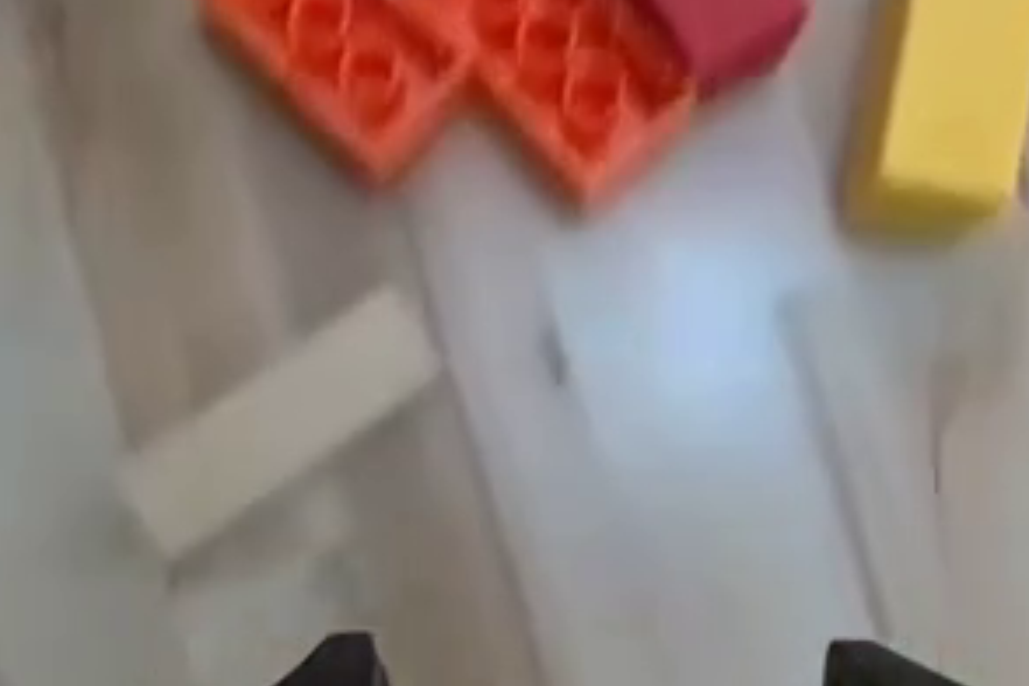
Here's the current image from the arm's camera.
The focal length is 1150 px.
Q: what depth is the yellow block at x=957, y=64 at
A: 24.1 cm
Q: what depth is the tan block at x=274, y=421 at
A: 25.4 cm
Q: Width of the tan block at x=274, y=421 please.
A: 2.4 cm
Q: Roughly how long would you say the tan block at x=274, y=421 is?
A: 7.6 cm
